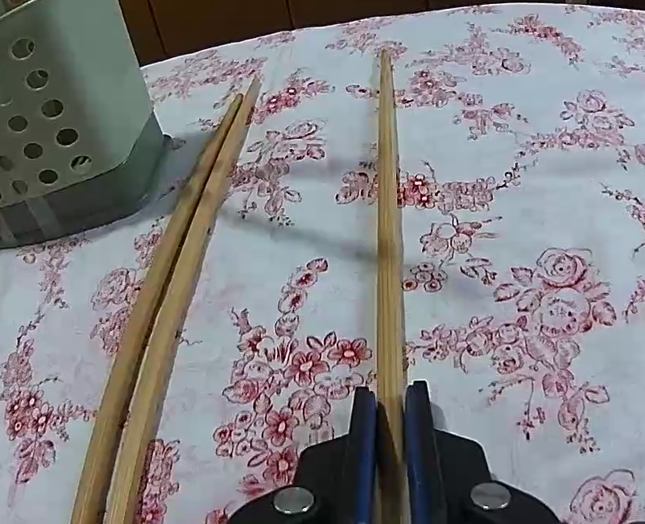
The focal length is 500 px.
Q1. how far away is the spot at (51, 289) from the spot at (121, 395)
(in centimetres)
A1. 7.5 centimetres

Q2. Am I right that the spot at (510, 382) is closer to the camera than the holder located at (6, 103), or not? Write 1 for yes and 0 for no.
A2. 1

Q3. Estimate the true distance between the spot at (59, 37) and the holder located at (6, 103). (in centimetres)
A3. 3.7 centimetres

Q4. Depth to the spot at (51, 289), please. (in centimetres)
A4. 19.1 centimetres

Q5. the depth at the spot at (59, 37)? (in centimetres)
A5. 15.3 centimetres

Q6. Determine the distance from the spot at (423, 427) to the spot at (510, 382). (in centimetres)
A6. 4.0 centimetres

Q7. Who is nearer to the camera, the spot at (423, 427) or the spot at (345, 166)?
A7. the spot at (423, 427)

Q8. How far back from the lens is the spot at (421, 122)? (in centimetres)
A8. 22.0 centimetres

